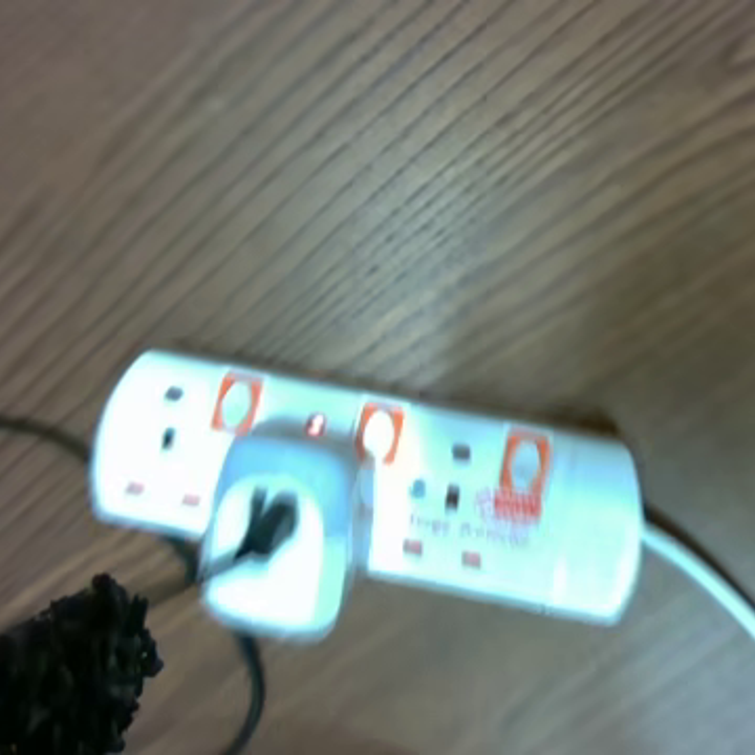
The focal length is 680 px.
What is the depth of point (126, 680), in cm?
9.1
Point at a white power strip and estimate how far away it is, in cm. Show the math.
Location: (470, 504)
Edges: (93, 469), (636, 575)
Size in pixels = √((636 − 93)² + (575 − 469)²) = 553 px
Real size ≈ 20.6 cm
Distance from the camera = focal length × real size ÷ size in pixels = 680 × 20.6 ÷ 553 = 25.3 cm
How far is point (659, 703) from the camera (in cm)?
28.5
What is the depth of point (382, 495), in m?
0.249
